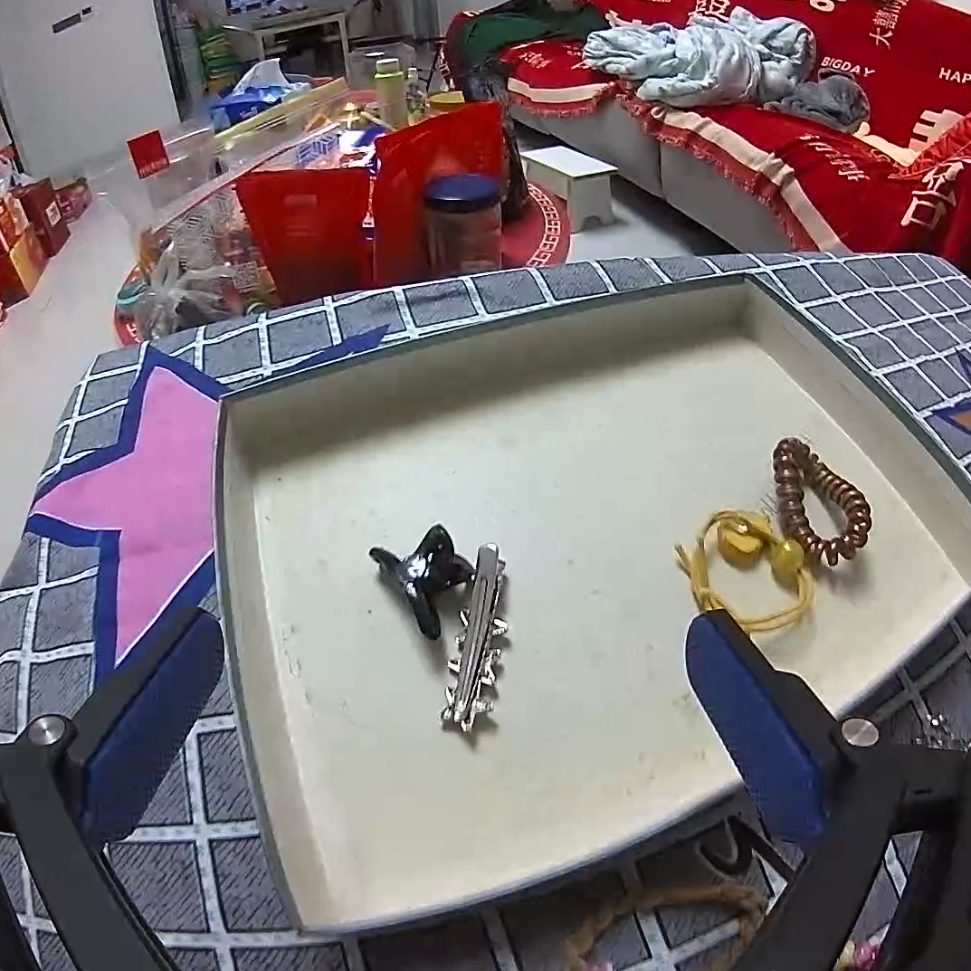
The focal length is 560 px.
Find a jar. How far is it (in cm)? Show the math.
Pixel: (462, 223)
Edges: (423, 227), (502, 220)
Size in the image = √((502 - 423)² + (227 - 220)²) = 79 px
True size ≈ 9.2 cm
Distance from the camera = focal length · true size / size in the image = 560 · 9.2 / 79 = 65.2 cm
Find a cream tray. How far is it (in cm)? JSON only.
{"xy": [630, 395], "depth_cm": 26.1}
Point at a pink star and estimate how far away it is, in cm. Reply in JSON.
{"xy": [132, 485], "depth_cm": 24.6}
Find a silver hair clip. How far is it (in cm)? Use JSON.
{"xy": [480, 639], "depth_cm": 17.9}
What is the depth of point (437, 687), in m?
0.17
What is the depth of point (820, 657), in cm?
16.2
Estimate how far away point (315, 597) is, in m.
0.20
